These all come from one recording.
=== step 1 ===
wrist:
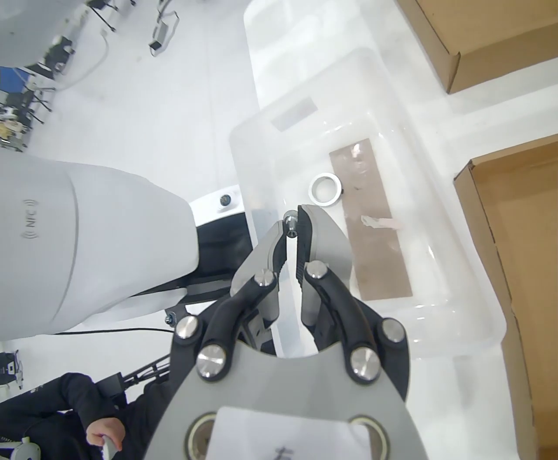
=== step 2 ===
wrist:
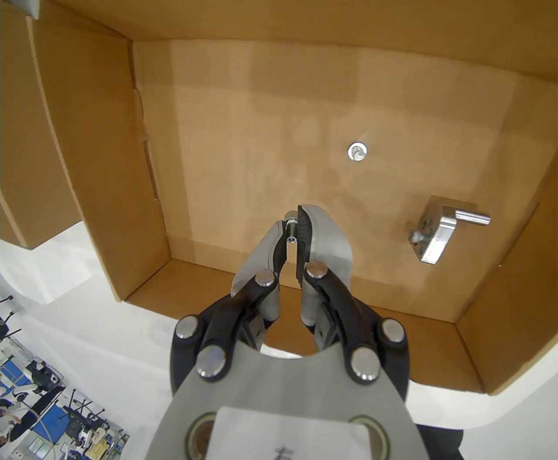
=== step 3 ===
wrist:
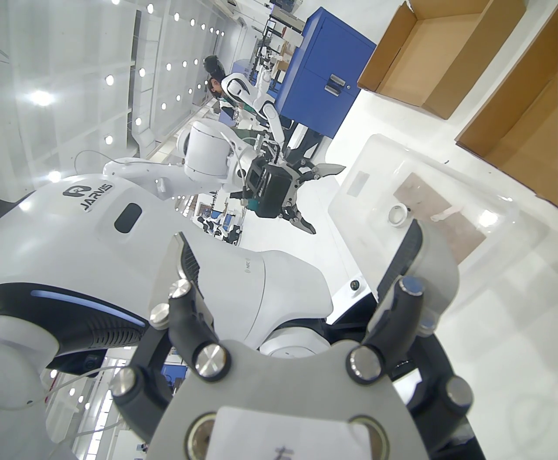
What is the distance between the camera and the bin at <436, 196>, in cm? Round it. 36
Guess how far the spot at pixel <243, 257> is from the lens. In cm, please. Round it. 47
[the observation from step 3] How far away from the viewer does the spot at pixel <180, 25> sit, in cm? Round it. 487
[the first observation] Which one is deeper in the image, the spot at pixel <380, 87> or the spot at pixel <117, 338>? spot at pixel <117, 338>
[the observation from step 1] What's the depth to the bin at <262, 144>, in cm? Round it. 31
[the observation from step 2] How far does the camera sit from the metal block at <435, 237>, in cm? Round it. 14
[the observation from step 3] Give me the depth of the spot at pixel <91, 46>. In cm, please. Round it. 321
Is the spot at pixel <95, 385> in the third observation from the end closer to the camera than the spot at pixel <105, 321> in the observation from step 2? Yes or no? no
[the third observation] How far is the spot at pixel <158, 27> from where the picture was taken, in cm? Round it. 430
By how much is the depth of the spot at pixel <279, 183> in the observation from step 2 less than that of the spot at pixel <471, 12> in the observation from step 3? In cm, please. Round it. 20
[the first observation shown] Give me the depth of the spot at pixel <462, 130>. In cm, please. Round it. 25
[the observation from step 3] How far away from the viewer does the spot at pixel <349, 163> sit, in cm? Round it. 62
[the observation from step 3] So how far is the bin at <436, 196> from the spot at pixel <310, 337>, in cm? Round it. 38
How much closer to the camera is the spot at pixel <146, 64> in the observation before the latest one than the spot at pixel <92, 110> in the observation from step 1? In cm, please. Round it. 203
